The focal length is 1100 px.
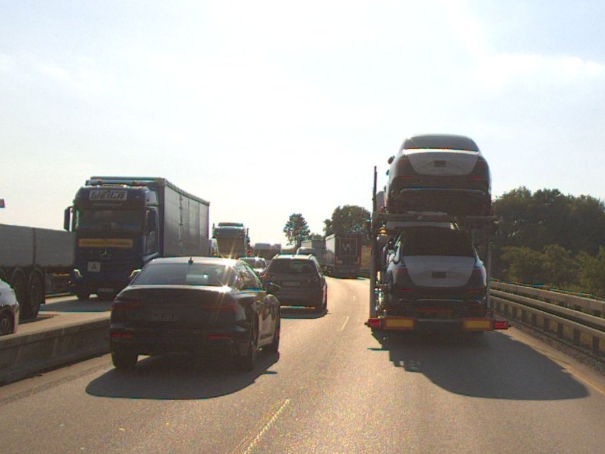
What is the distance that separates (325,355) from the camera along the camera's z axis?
56.9 feet

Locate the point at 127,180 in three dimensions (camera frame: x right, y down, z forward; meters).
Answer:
(-6.12, -1.56, 40.33)

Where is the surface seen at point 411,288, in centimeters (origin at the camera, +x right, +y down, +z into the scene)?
(188, 102, 1915)

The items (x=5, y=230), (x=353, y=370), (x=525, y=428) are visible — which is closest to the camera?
(x=525, y=428)

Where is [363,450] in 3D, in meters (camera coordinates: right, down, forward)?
(0.49, 1.72, 8.88)

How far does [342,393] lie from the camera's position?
1248 centimetres

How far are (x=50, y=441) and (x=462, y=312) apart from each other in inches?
495

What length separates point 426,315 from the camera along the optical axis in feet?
68.8

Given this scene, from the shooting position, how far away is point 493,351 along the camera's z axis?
18511mm

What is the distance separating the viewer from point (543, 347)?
1923 cm

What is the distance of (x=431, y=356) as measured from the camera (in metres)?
17.4

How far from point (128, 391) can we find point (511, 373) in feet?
17.3

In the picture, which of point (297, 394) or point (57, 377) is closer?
point (297, 394)

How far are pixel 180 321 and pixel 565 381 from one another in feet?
16.1

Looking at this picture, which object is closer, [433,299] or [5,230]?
[433,299]

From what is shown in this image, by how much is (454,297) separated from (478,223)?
380cm

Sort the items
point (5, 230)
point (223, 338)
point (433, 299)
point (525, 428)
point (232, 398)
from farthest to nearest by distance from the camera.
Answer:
point (5, 230), point (433, 299), point (223, 338), point (232, 398), point (525, 428)

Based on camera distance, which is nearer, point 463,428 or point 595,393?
point 463,428

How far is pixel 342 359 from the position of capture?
55.2 ft

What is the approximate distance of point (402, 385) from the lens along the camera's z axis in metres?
13.4

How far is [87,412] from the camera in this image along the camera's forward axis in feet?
35.8

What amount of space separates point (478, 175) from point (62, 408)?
9877mm

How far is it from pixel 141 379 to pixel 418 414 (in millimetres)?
4197
